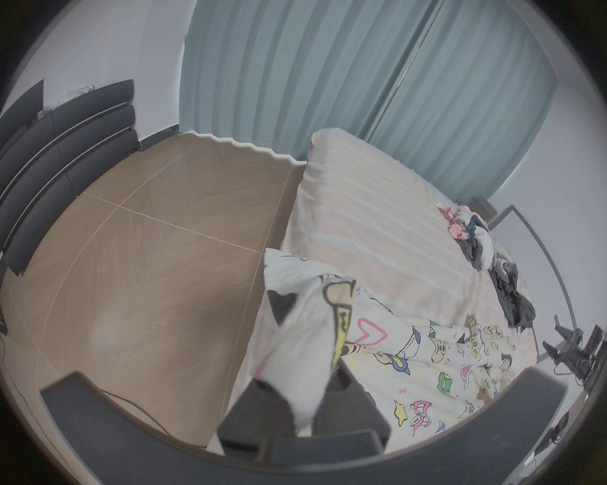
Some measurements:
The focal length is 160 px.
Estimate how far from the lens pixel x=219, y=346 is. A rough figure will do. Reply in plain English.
I'd say 42 cm.
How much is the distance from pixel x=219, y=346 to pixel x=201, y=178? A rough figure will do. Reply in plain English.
Close to 90 cm.
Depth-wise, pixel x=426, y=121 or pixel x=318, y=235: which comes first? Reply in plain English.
Pixel x=318, y=235 is closer.
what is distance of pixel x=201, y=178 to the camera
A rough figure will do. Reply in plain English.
Maybe 86 cm.
